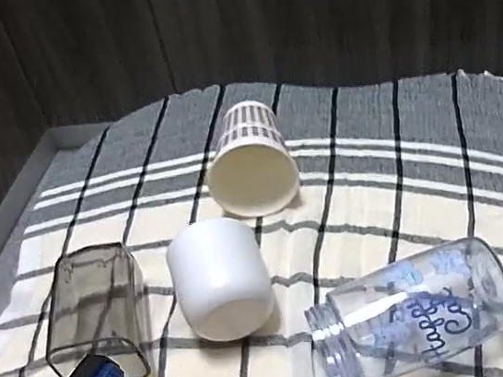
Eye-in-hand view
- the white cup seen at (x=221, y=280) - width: 6.4cm
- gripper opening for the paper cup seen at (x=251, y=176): 7.0cm
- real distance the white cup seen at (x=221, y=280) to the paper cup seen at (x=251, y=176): 12.0cm
